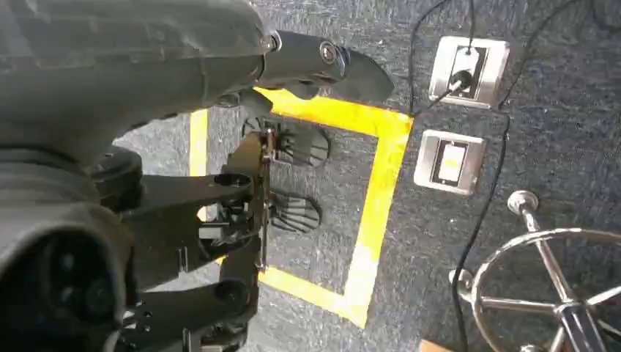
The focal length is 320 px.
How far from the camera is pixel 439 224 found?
0.73 meters

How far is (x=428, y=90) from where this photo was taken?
0.66 meters

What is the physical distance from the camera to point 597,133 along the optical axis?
58.0cm

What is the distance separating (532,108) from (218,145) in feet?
2.46

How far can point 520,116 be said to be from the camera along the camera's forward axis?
2.008ft

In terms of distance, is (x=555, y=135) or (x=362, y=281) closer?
(x=555, y=135)

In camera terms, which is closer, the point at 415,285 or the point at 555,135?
the point at 555,135

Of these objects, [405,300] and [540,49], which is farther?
[405,300]

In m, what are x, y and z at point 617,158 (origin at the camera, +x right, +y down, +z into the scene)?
(0.569, -0.035, 0.581)

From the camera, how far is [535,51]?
571mm

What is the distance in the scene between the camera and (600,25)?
0.54 metres

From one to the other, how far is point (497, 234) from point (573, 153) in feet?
0.70

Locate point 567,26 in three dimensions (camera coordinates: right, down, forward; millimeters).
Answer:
(449, -265, 549)

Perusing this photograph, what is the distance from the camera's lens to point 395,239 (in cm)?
77.9

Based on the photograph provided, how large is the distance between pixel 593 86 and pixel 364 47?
424 mm

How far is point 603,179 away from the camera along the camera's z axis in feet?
1.96

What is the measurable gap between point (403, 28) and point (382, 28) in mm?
41

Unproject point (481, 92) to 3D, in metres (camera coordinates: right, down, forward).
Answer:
(0.338, -0.167, 0.622)

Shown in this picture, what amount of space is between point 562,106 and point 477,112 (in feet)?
0.47

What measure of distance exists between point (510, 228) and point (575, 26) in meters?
0.40

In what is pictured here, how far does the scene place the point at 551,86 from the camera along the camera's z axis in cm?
57.9
